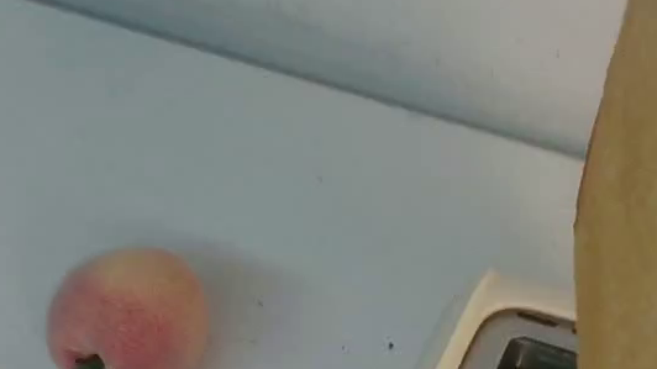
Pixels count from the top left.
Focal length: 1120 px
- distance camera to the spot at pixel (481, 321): 36.9 centimetres
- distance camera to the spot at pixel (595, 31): 55.2 centimetres
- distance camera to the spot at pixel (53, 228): 66.2 centimetres
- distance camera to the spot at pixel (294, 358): 57.6 centimetres
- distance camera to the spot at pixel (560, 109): 60.5 centimetres
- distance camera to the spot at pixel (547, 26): 56.4 centimetres
